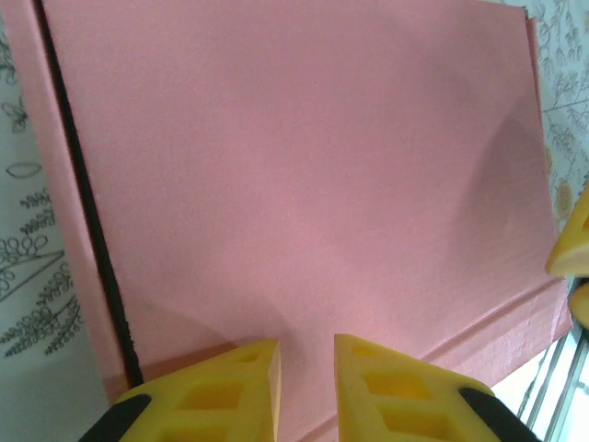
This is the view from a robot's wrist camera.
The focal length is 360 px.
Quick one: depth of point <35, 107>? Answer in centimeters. 8.1 cm
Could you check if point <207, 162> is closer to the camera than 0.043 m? No
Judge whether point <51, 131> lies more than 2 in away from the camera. Yes
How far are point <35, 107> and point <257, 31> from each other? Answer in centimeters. 5.9 cm
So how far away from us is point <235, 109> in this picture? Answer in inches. 3.7 in
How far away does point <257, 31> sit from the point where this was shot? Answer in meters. 0.100 m
